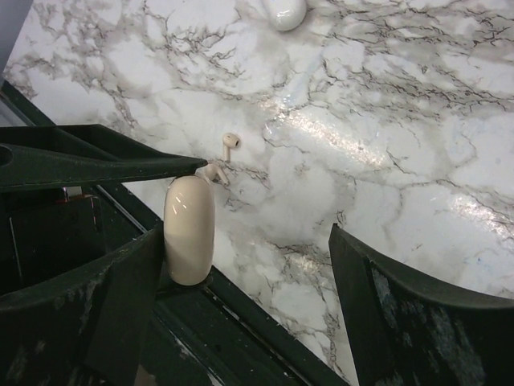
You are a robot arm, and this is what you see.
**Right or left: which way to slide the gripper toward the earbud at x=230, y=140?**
left

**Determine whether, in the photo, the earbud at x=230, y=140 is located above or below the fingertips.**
above

